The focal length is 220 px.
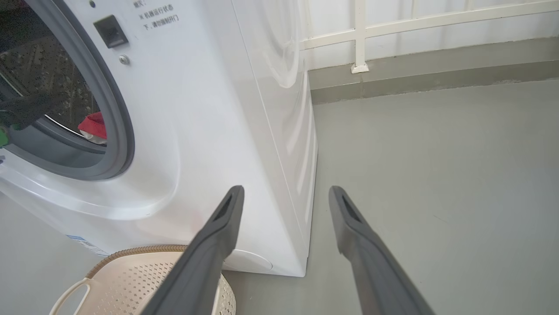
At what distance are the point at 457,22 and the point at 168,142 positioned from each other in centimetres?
109.4

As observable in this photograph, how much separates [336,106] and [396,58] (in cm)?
39.2

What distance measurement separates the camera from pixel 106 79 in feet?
0.672

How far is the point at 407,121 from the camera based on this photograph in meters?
0.734

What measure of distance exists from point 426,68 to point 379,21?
0.886 ft

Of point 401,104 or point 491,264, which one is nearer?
point 491,264

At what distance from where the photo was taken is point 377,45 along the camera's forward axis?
3.236 ft

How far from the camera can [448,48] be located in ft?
3.075

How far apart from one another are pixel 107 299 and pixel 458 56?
1.368 metres

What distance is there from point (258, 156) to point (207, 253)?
15.3 cm

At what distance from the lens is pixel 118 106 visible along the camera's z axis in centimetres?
22.5

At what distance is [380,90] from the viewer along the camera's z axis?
88.7cm

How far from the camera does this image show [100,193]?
1.180 feet

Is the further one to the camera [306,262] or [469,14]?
[469,14]

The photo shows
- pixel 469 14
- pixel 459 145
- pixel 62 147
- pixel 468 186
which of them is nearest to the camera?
pixel 62 147

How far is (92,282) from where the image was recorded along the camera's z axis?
0.396 metres

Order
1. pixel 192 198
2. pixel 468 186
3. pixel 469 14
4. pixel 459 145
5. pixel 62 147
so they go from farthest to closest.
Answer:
pixel 469 14
pixel 459 145
pixel 468 186
pixel 62 147
pixel 192 198

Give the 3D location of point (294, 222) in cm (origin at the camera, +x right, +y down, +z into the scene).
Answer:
(2.4, 10.3, 34.1)

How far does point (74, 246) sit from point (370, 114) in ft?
3.644

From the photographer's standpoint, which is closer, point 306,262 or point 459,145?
point 306,262

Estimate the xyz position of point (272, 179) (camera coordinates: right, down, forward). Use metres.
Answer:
(-0.008, 0.025, 0.249)

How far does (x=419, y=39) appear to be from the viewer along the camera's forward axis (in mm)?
940

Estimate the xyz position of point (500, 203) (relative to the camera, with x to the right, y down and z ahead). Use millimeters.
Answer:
(479, 99, 444)
